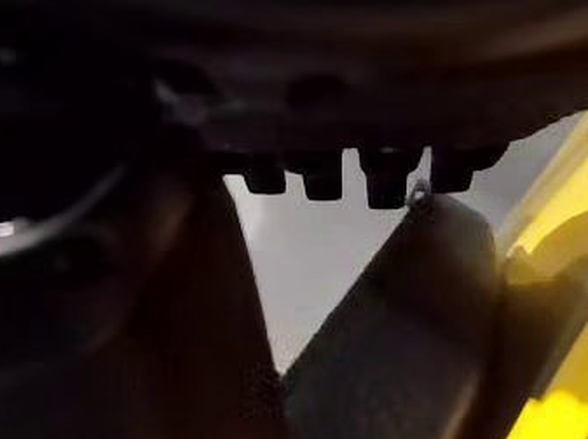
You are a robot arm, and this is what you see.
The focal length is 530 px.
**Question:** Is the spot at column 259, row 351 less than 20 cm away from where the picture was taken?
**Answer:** yes

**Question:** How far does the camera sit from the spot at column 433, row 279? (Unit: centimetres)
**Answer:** 11 cm

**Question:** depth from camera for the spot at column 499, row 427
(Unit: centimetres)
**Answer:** 10 cm

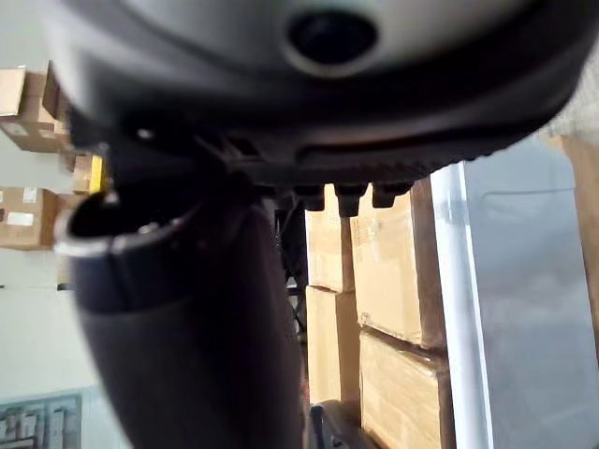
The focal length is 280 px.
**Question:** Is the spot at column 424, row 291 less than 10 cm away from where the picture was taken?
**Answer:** no

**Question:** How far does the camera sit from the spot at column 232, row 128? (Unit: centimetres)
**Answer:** 5 cm

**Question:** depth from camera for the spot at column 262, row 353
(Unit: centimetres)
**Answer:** 6 cm

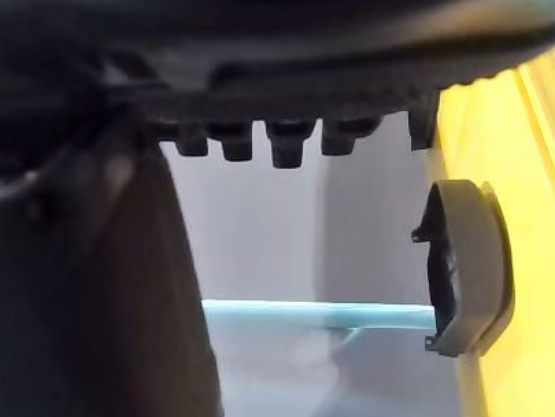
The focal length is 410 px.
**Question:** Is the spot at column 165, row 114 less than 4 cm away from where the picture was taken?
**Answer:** no

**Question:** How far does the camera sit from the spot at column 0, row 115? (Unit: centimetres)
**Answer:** 6 cm

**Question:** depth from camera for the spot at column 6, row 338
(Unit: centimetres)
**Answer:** 5 cm

